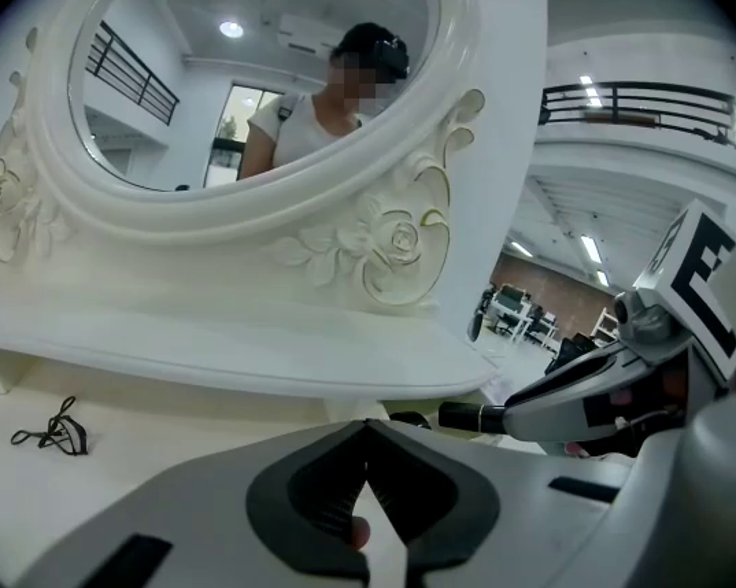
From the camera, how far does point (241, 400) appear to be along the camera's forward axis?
0.18 meters

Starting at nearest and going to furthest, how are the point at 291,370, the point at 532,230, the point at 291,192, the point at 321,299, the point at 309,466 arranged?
the point at 309,466
the point at 291,370
the point at 291,192
the point at 321,299
the point at 532,230

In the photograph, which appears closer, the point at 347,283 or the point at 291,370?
the point at 291,370

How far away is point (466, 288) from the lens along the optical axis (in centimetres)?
36.8

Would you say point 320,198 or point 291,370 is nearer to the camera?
point 291,370

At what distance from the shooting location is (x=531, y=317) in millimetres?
3644

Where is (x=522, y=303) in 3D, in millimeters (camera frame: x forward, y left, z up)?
(3522, -3015, -128)

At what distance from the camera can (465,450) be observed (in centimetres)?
6.3

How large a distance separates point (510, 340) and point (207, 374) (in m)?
4.81

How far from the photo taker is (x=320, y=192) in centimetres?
18.2

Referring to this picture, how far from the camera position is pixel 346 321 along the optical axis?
8.83 inches

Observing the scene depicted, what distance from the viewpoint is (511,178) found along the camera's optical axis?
32.2 centimetres

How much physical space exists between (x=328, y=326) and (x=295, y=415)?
0.10m

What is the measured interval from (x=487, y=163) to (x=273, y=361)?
15.26 inches

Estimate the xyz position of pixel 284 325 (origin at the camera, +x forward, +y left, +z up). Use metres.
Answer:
(0.178, 0.075, -0.028)

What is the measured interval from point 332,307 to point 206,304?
13.3 cm

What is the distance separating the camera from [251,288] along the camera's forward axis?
0.657 ft
